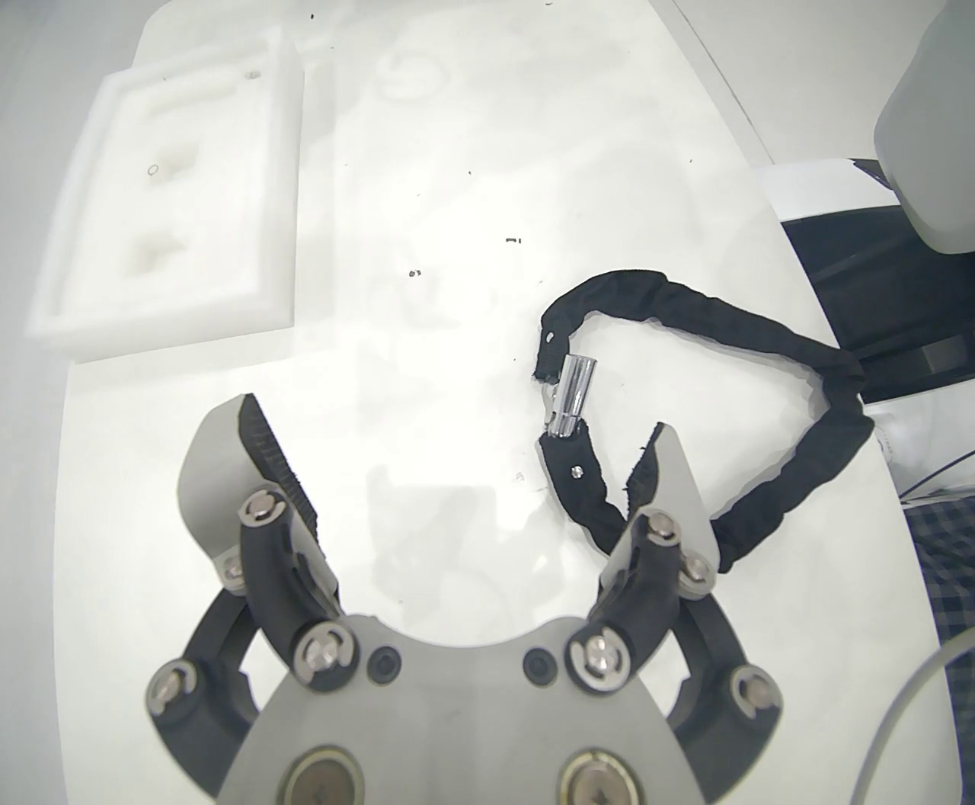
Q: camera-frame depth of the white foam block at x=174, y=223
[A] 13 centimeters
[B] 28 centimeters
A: B
